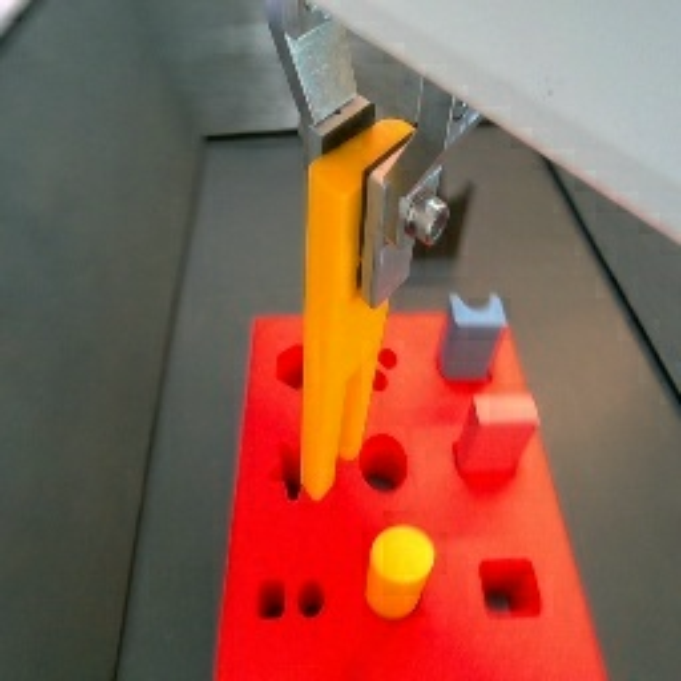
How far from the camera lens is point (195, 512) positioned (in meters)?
0.341

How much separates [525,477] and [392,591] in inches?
5.25

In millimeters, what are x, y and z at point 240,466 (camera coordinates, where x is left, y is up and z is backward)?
(68, -68, -308)

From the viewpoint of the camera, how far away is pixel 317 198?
0.124 metres

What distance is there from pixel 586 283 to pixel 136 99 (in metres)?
0.566

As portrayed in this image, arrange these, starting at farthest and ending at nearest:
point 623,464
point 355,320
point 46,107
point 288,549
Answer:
point 46,107
point 623,464
point 288,549
point 355,320

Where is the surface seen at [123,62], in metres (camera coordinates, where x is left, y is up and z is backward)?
(0.265, 0.268, -0.523)

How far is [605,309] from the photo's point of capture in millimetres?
450

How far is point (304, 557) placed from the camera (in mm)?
275

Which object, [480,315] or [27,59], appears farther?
[27,59]

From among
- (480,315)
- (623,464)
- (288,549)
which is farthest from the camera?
(623,464)

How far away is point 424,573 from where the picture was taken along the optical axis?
0.221 metres

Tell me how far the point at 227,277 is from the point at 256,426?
196 millimetres

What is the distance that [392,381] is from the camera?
1.128 feet

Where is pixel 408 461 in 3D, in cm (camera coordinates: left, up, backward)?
(-5.6, -6.6, -30.8)

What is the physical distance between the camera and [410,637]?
0.251 m

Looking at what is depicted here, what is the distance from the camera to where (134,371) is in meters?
0.381

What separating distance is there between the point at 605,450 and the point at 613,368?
78mm

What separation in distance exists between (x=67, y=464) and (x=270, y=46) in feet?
1.672

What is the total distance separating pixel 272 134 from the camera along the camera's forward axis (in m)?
0.627

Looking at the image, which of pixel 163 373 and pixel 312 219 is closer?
pixel 312 219

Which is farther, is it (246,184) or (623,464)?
(246,184)

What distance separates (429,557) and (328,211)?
0.163 metres
